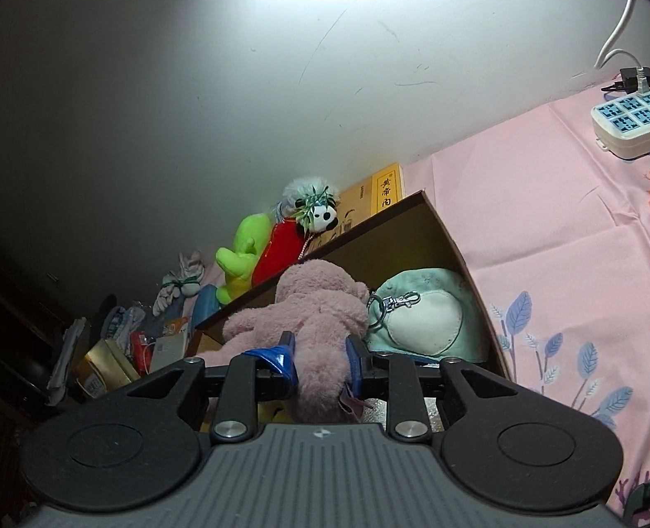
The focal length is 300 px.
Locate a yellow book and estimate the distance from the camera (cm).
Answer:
(384,193), 49.5 cm

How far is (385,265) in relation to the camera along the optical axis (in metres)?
0.32

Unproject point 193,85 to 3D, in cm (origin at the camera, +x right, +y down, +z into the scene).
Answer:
(-24.3, -33.0, 46.2)

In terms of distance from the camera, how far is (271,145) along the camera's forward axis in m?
0.54

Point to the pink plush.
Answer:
(320, 322)

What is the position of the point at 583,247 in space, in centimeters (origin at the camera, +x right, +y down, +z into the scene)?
(25.6, -1.6, 22.5)

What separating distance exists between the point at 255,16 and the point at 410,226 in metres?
0.41

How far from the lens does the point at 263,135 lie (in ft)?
1.74

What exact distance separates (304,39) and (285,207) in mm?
306

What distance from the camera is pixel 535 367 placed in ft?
0.67

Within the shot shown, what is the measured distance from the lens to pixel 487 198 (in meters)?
0.36

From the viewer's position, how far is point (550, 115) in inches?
13.80

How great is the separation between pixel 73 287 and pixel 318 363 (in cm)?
163.5

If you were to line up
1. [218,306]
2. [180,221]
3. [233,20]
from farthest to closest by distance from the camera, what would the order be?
[180,221] > [218,306] > [233,20]

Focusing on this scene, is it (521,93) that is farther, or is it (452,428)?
(521,93)

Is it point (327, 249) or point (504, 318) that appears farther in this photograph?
point (327, 249)

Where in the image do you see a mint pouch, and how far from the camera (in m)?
[423,322], 0.243 m

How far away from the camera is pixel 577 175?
27.0cm

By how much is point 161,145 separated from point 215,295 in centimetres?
35.1

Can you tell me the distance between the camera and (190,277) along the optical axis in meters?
0.79
